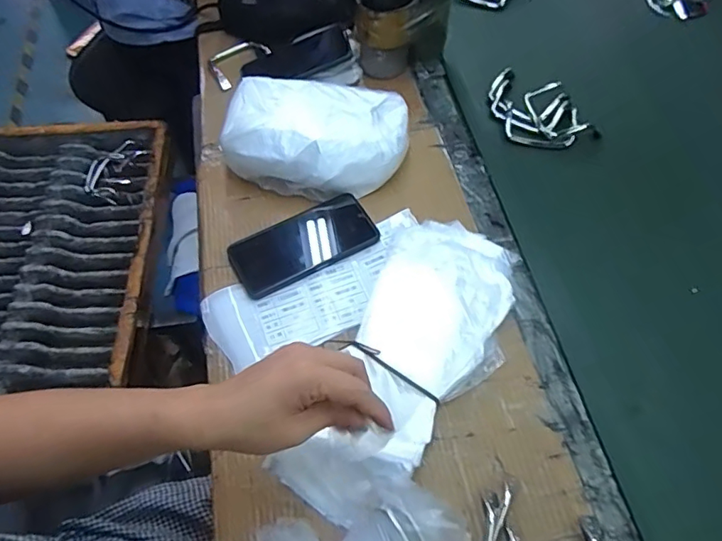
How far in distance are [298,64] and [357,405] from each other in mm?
596

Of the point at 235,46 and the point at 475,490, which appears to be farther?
the point at 235,46

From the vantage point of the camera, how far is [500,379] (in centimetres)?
53.2

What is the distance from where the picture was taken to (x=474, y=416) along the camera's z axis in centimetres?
51.5

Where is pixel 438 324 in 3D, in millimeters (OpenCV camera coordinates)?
(76, 53, 527)

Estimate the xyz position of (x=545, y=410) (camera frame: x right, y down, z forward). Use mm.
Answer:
(174, 133, 518)

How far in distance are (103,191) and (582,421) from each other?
831 mm

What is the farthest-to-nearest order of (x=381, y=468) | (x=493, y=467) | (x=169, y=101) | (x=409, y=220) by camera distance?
(x=169, y=101) → (x=409, y=220) → (x=493, y=467) → (x=381, y=468)

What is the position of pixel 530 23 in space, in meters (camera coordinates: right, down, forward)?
(0.256, -0.377, 0.829)

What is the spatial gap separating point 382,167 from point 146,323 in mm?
478

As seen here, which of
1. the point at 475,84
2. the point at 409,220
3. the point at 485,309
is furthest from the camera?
the point at 475,84

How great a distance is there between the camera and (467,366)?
0.518 m

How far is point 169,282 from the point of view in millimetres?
904

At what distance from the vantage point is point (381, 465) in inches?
17.45

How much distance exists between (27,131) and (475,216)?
0.867m

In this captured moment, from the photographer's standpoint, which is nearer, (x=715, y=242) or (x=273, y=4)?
(x=715, y=242)

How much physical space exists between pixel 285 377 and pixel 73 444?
0.516 feet

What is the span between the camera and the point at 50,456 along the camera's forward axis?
1.156 ft

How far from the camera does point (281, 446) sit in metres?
0.361

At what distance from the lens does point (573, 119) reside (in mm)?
701

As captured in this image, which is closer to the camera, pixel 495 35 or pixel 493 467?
pixel 493 467

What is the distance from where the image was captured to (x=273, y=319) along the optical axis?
56.0 cm

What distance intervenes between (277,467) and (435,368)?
17.4 centimetres
